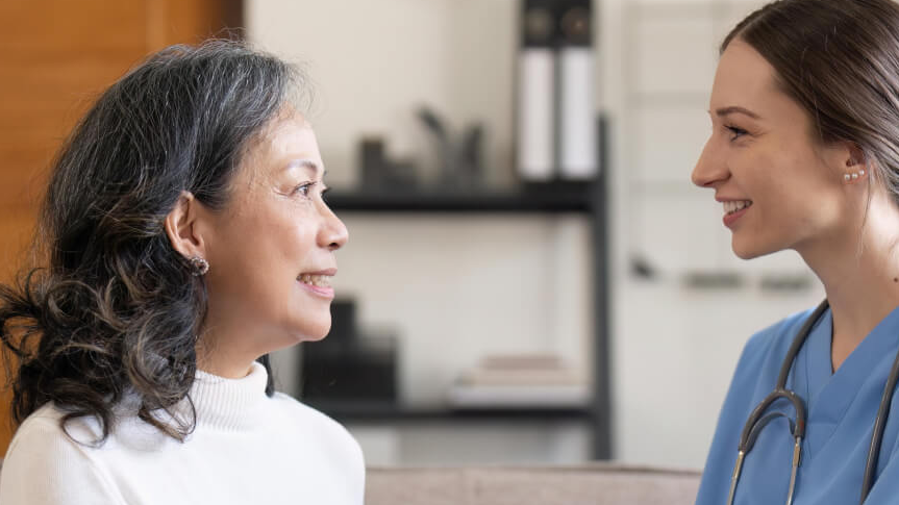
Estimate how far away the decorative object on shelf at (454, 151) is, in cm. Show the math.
Opposite edges: (439, 114), (440, 186)
Actual span ≈ 15.5 cm
Span in the image = √((440 - 439)² + (186 - 114)²) = 72 px
Focal length ≈ 1680 px
Depth = focal length · actual span / span in the image = 1680 · 15.5 / 72 = 361.7 cm
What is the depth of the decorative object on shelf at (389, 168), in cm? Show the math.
Opposite edges: (358, 175), (418, 175)
Actual span ≈ 12.9 cm
Span in the image = 418 - 358 = 60 px
Depth = focal length · actual span / span in the image = 1680 · 12.9 / 60 = 361.2 cm
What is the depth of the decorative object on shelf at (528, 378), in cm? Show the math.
Opposite edges: (450, 386), (591, 386)
Actual span ≈ 29.7 cm
Span in the image = 591 - 450 = 141 px
Depth = focal length · actual span / span in the image = 1680 · 29.7 / 141 = 353.9 cm
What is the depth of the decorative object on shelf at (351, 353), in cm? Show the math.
Opposite edges: (349, 296), (349, 406)
Actual span ≈ 23.3 cm
Span in the image = 406 - 296 = 110 px
Depth = focal length · actual span / span in the image = 1680 · 23.3 / 110 = 355.9 cm
